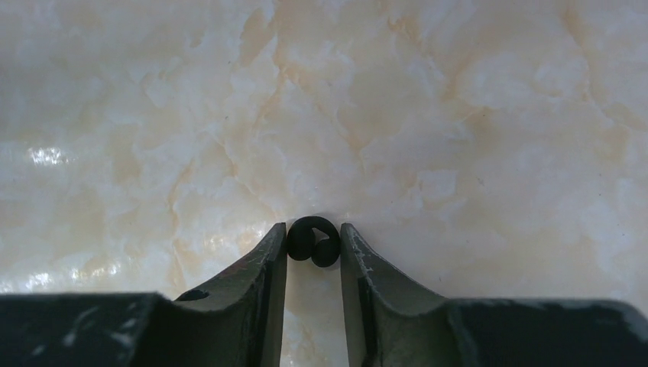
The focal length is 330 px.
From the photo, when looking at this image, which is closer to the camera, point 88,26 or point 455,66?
point 455,66

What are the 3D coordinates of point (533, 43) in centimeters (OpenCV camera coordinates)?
(9.4, -6.4, 14.7)

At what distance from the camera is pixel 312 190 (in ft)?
0.51

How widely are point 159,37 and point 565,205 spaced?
0.688 ft

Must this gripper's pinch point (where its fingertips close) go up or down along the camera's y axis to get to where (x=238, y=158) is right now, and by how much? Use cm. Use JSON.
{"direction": "up", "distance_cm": 3.4}

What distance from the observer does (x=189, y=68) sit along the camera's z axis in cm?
16.6

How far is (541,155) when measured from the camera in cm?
14.4

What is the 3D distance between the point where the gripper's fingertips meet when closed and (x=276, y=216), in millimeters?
21

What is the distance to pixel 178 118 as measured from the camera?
16.5cm

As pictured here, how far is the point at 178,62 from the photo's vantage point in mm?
167

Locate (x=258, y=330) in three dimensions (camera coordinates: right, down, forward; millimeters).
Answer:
(-15, 33, 74)

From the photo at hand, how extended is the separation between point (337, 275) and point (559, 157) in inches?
4.38

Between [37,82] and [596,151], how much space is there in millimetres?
278

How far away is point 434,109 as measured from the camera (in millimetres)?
151

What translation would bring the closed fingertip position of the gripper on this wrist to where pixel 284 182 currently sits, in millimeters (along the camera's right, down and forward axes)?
(-15, -22, 8)

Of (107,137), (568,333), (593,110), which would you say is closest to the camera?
(568,333)

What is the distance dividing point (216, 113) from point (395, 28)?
95 mm

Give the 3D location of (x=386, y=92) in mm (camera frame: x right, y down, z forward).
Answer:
(29, -43, 154)

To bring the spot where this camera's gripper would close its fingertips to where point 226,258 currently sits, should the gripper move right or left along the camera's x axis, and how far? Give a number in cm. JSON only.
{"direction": "left", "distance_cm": 4.3}

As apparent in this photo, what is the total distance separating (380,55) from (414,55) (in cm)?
1.6

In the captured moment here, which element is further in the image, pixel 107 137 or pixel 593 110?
pixel 107 137

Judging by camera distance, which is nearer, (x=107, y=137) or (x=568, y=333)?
(x=568, y=333)

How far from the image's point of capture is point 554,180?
143 mm

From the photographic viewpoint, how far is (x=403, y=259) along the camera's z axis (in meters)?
0.15

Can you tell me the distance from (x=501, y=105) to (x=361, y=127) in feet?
0.21

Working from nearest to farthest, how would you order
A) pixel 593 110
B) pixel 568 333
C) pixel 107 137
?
pixel 568 333
pixel 593 110
pixel 107 137

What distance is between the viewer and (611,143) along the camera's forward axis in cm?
14.1
